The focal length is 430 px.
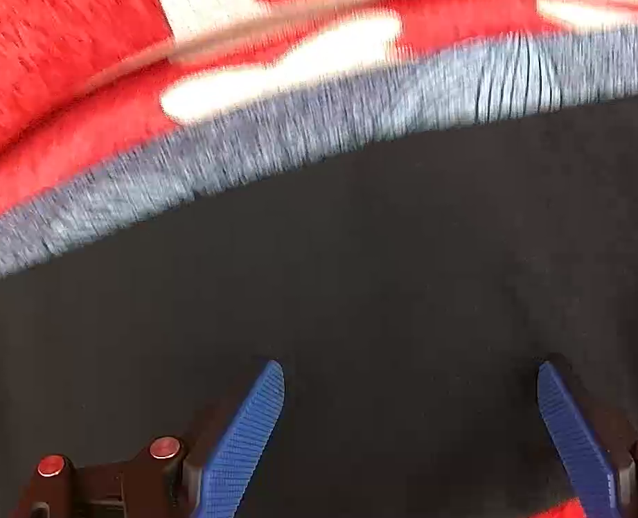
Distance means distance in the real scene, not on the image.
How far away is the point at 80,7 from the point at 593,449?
0.219 metres

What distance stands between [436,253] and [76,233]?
0.169 meters

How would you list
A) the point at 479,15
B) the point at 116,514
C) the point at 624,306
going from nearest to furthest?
the point at 116,514 → the point at 624,306 → the point at 479,15

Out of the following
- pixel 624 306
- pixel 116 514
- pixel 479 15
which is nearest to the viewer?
pixel 116 514

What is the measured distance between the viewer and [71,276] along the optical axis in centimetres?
18.5

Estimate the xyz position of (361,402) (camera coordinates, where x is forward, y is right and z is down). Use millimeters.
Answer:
(130, 12, 45)

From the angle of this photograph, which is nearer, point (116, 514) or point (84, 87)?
point (116, 514)

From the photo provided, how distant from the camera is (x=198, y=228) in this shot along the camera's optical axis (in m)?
0.169

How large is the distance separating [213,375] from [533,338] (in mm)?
110

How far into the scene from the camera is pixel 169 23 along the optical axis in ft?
0.514

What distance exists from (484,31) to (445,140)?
6.8 cm

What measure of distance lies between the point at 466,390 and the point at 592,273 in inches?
2.31

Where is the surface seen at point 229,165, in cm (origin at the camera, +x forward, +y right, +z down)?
(17.1, -3.7, -3.7)

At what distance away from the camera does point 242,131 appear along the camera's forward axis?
0.171 meters

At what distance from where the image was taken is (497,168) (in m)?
0.145

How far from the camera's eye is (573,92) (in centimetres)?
14.4

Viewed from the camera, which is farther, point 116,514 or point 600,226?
point 600,226

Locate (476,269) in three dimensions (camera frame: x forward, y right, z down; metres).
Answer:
(0.135, 0.052, 0.004)

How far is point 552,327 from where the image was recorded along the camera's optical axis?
0.397 feet

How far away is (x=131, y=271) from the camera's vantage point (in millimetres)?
174

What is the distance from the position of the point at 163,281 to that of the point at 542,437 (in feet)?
0.489

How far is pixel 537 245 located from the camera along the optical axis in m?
0.132
